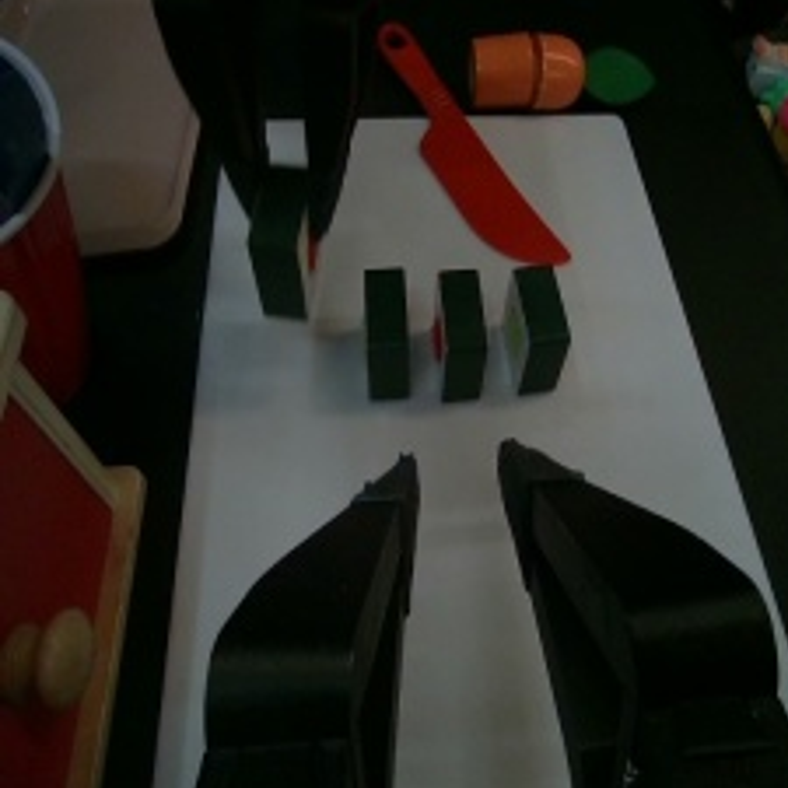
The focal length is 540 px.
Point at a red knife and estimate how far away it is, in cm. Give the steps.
Pixel: (467, 162)
Endpoints: (431, 174), (482, 137)
Apparent span = sqrt((482 - 431)^2 + (174 - 137)^2) = 63 px
Real span ≈ 3.7 cm
Depth = focal length * real span / apparent span = 540 * 3.7 / 63 = 31.7 cm
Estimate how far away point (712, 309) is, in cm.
28.9
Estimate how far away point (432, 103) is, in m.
0.336
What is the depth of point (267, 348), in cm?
26.2
